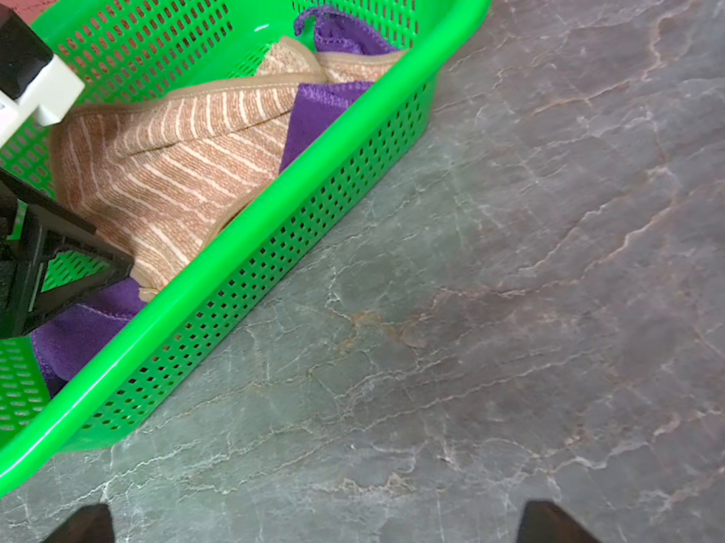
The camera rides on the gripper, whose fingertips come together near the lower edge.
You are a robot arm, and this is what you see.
Estimate the straight-line distance from the gripper tips to the purple cloth at (341, 33). [centimeters] Tell me briefly.
Answer: The purple cloth at (341, 33) is 32.4 centimeters away.
side-to-side offset of the basket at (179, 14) from fingertips
[centimeters] Tell me briefly.
Answer: 10.9 centimeters left, more or less.
Tell me the distance between the camera and the basket. [centimeters] Tell me briefly.
Answer: The depth is 36.0 centimeters.
